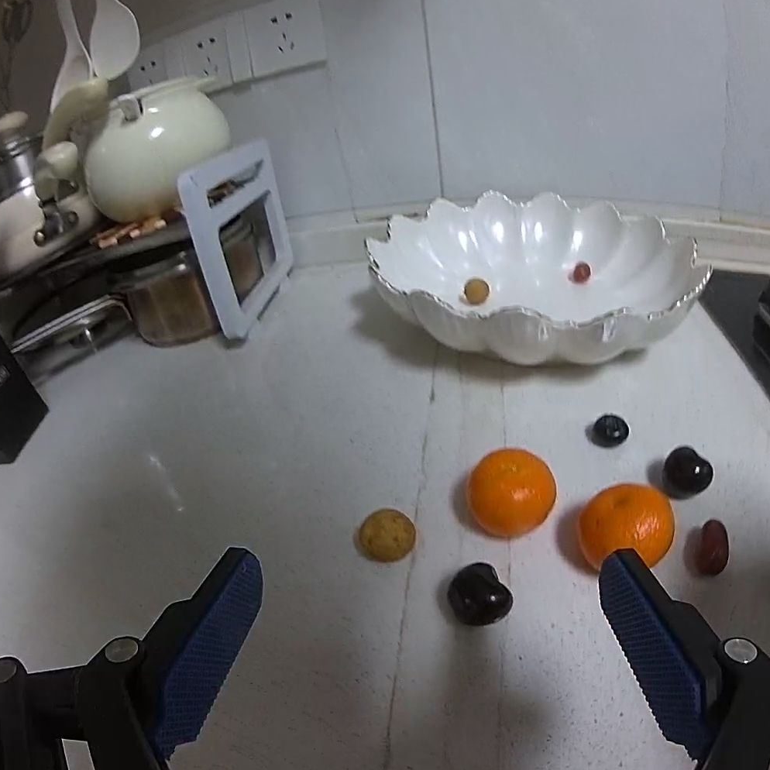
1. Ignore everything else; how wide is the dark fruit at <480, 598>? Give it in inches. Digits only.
0.9
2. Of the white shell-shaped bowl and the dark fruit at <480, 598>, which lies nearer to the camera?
dark fruit
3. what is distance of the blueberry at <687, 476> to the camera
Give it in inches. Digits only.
9.0
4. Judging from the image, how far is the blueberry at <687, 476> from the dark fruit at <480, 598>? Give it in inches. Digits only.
5.2
